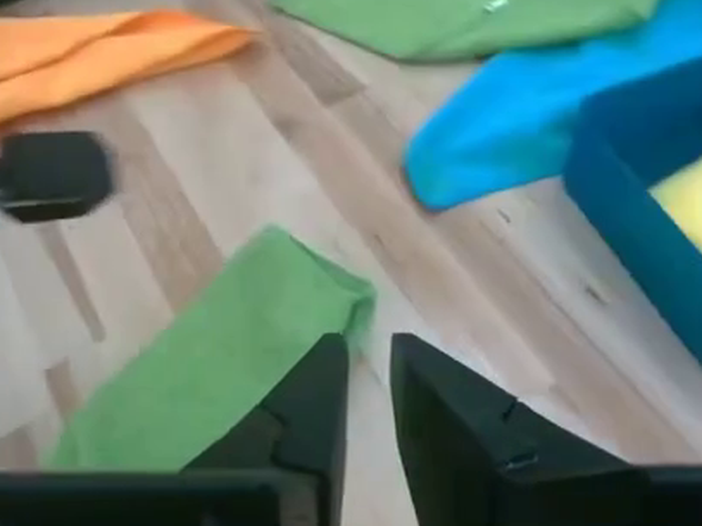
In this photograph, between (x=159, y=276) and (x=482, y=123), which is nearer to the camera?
(x=159, y=276)

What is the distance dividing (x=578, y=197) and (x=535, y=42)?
147mm

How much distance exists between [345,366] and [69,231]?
1.199 feet

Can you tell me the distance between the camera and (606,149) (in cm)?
35.3

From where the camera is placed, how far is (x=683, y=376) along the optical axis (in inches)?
13.62

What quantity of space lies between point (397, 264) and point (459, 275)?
1.62 inches

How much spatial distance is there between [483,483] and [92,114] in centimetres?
46.5

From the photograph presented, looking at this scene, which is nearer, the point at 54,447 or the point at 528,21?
the point at 54,447

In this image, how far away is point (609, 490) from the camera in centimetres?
4.4

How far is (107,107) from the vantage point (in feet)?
1.471

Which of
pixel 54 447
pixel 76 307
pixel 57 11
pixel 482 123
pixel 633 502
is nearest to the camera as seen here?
pixel 633 502

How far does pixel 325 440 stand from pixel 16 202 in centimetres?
18.4

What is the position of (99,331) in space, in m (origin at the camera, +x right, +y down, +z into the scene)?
(-0.164, 0.045, 0.355)

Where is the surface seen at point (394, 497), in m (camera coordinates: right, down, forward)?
(0.023, 0.128, 0.311)

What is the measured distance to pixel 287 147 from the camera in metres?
0.429

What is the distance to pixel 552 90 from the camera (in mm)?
438

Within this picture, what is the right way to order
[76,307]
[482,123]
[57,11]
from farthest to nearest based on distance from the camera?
[57,11]
[482,123]
[76,307]

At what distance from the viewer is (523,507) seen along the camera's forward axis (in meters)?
0.056

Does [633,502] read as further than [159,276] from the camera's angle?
No

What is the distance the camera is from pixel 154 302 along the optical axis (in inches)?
14.38

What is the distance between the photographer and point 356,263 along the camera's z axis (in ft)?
1.249

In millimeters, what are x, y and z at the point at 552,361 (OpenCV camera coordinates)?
(121, 59, 350)
